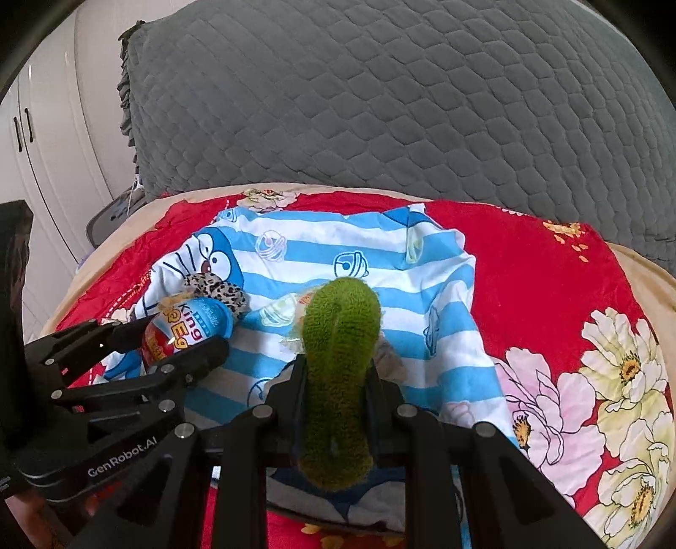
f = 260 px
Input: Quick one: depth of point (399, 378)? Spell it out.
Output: one hundred eighty millimetres
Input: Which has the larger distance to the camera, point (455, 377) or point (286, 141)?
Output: point (286, 141)
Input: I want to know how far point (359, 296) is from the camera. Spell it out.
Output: one hundred eight millimetres
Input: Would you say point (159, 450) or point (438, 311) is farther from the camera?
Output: point (438, 311)
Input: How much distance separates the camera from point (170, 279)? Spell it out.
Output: two hundred thirty-nine millimetres
